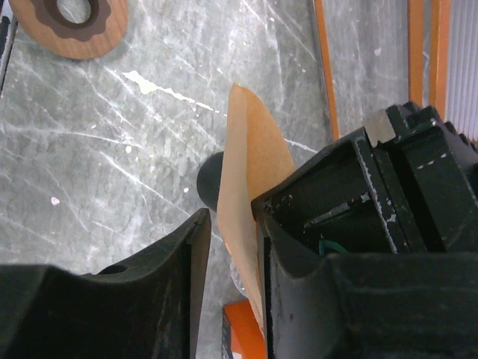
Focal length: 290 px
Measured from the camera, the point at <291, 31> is 39.5 centimetres away.
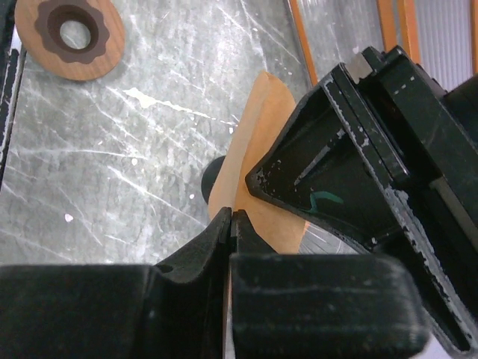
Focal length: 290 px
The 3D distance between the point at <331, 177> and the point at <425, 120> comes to 5.6 centimetres.
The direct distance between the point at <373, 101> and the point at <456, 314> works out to 7.3 centimetres.
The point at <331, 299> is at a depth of 3.1 centimetres.
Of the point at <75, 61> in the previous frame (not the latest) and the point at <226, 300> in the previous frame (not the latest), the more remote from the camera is the point at <226, 300> in the previous frame (not the latest).
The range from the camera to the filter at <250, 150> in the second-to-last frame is 14.8 centimetres.
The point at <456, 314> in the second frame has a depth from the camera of 8.4 centimetres.
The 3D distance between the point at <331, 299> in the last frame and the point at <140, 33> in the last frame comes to 39.7 centimetres.
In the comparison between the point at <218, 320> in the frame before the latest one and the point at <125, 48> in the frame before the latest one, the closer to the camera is the point at <125, 48> in the frame before the latest one.
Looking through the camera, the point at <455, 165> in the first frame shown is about 7.0 centimetres away.
